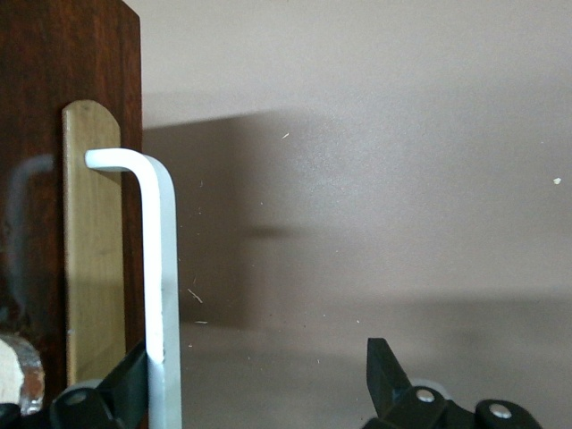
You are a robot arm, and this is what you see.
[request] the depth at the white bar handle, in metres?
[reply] About 0.126 m
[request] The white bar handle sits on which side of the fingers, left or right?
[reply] Left
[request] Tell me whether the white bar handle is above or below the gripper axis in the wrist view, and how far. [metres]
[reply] 0.075 m up
